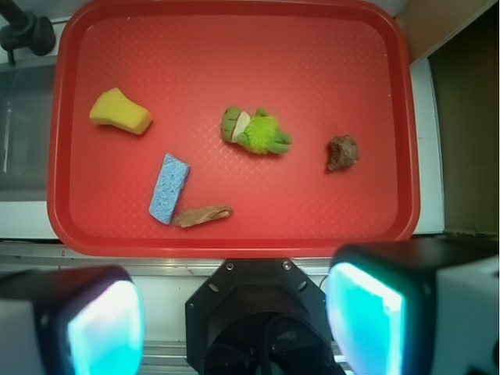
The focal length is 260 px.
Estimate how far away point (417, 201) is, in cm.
27.5
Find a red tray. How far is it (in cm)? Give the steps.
Pixel: (235, 243)
Edge pixels: (51, 129), (414, 129)
Size in the image = 414 - 51 = 363 px
Real size ≈ 40.5 cm
Distance = focal length * real size / size in the image = 260 * 40.5 / 363 = 29.0 cm
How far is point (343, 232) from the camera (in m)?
0.283
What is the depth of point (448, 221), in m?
0.285
